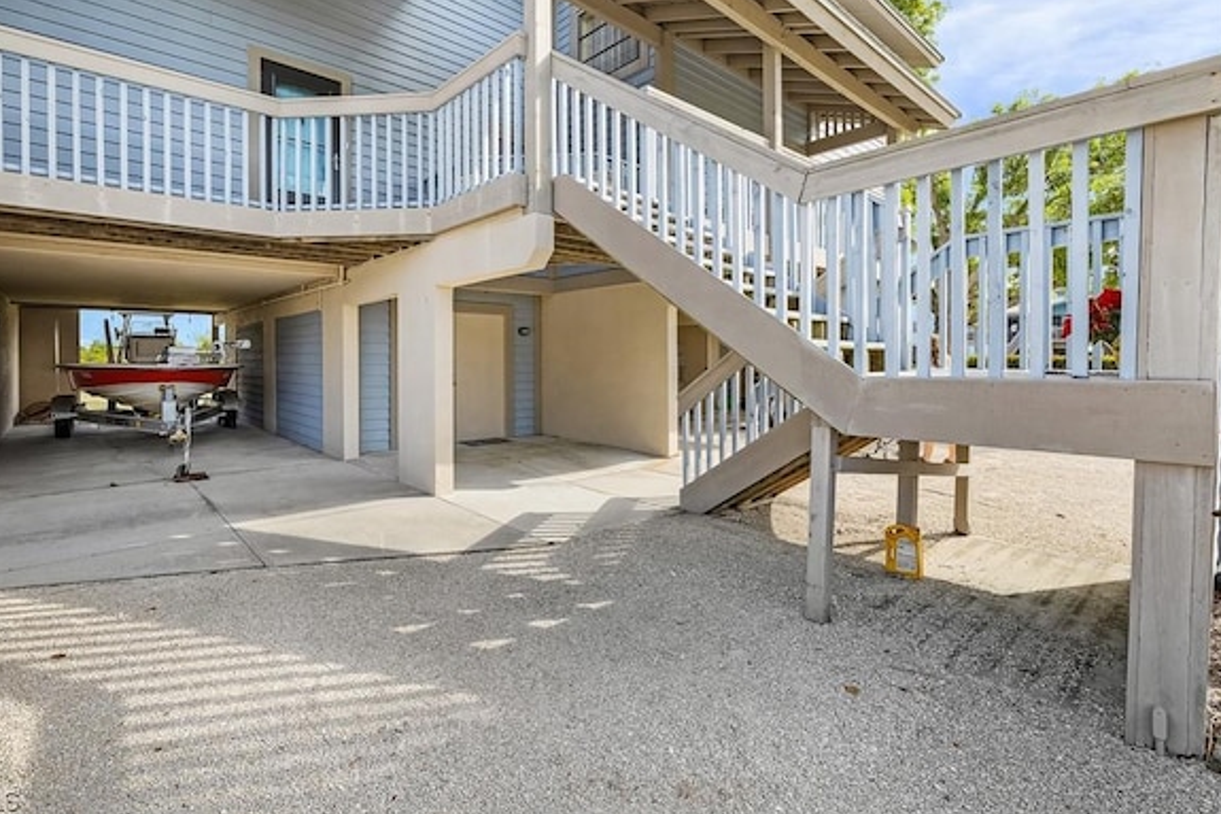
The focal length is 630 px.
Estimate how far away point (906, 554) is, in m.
4.004
